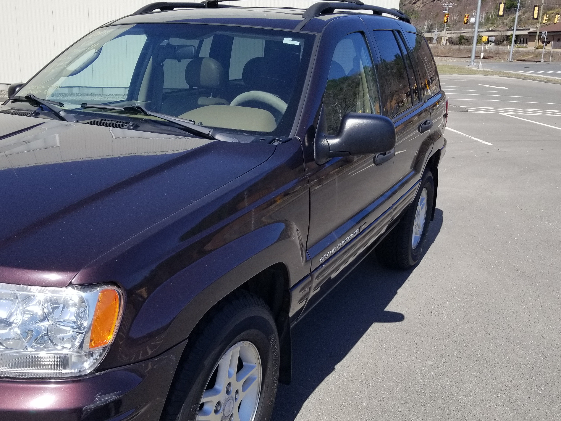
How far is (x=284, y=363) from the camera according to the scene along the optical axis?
2851 mm

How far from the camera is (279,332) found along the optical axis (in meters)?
2.81

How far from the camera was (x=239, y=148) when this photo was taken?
2.66m

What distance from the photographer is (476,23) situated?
145ft

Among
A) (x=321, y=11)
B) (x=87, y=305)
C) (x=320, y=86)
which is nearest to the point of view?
(x=87, y=305)

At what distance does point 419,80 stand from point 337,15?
1.47 m

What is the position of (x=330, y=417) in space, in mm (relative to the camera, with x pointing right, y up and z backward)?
(258, -1069, -3137)

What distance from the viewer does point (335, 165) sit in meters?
3.07

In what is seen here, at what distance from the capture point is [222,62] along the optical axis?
130 inches

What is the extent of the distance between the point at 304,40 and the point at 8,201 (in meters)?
1.76

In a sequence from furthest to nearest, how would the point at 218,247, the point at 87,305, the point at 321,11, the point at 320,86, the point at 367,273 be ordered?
1. the point at 367,273
2. the point at 321,11
3. the point at 320,86
4. the point at 218,247
5. the point at 87,305

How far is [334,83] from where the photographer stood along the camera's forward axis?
3.20 meters

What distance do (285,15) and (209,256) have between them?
76.0 inches

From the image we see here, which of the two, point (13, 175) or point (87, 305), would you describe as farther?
point (13, 175)

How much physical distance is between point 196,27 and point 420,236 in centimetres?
301

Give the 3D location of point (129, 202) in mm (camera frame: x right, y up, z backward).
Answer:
(-520, 26, -2091)

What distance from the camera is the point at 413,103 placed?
4.61 metres

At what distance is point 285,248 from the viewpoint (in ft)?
8.51

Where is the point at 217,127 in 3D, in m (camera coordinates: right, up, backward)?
(-0.30, 0.39, -2.88)

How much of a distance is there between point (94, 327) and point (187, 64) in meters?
1.98

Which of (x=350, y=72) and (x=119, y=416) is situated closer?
(x=119, y=416)

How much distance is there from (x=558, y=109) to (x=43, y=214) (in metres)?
20.1
